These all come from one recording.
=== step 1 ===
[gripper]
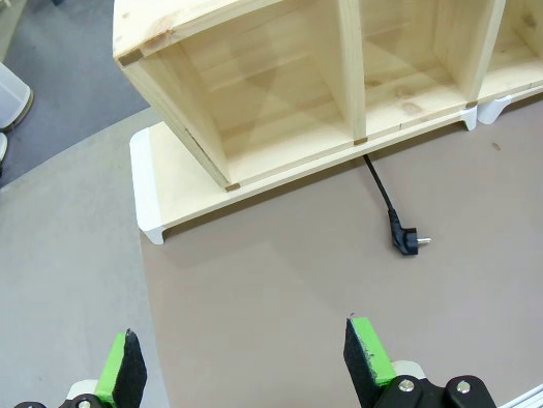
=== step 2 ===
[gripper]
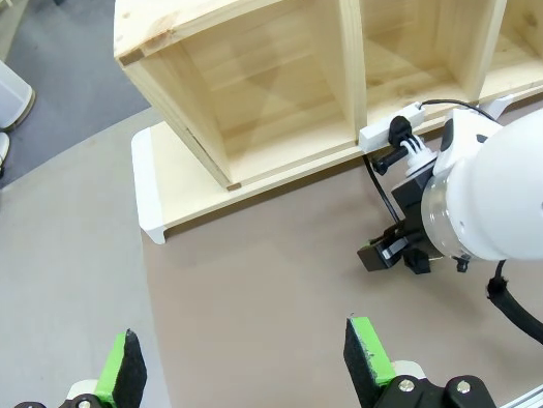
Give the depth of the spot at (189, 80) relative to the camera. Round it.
46 centimetres
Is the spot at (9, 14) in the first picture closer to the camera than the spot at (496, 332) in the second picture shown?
Nope
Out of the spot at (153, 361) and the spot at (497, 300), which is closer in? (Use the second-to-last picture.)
The spot at (497, 300)
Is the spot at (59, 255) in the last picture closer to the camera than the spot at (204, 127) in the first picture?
Nope
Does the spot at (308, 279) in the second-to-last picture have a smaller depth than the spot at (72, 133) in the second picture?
Yep
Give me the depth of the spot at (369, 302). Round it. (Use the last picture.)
48 centimetres
